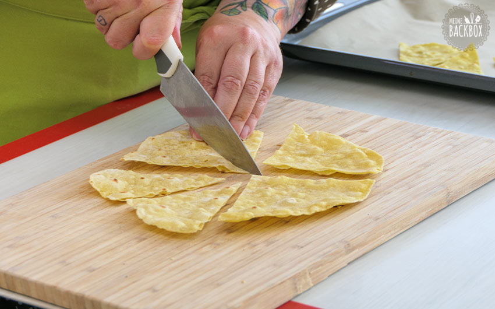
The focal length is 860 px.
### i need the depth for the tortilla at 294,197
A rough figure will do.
69 cm.

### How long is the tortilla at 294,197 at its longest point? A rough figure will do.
12 cm.

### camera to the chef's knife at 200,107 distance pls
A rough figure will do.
74 cm.

